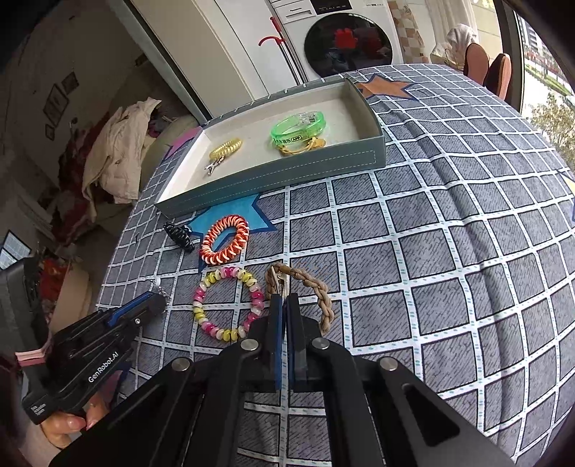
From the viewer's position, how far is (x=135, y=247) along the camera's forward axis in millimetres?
311

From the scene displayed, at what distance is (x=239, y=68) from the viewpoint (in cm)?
80.5

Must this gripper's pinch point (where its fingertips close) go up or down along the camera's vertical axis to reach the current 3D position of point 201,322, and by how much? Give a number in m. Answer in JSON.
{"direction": "down", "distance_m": 0.029}

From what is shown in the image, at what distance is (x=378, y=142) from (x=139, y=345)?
1.043ft

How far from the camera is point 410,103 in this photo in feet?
0.764

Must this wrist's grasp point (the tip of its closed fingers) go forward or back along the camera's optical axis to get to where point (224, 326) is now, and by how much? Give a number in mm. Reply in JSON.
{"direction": "forward", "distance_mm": 38}

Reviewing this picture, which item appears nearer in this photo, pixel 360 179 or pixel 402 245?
pixel 402 245

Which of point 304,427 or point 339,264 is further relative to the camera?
point 339,264

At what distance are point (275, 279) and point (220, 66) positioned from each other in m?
1.100

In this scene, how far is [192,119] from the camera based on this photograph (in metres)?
1.036

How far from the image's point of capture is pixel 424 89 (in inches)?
9.64

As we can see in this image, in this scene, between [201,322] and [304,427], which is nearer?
[304,427]

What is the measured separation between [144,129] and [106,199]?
0.486 metres

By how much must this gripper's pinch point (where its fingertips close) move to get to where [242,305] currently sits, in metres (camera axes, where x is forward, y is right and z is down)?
(0.043, -0.033, 0.012)

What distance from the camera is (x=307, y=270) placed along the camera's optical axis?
0.166 meters

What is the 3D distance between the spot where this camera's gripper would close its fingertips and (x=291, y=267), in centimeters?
4.8

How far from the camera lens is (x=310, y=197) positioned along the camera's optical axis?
20.5cm

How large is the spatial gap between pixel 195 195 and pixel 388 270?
0.719 feet

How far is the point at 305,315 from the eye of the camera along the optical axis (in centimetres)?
14.8

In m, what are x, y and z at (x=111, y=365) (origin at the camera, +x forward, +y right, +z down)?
(0.098, -0.113, 0.080)

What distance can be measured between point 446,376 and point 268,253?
6.57 inches

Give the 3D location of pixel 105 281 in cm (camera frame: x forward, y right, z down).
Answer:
(30.0, -31.6, 6.5)

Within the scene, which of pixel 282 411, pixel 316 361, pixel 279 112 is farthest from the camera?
pixel 279 112

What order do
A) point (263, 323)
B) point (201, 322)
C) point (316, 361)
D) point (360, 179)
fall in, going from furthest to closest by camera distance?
1. point (360, 179)
2. point (201, 322)
3. point (263, 323)
4. point (316, 361)

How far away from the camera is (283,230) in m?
0.196

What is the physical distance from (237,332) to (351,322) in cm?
8.2

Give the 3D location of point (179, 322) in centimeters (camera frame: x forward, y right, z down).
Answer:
(18.7, -9.8, 7.3)
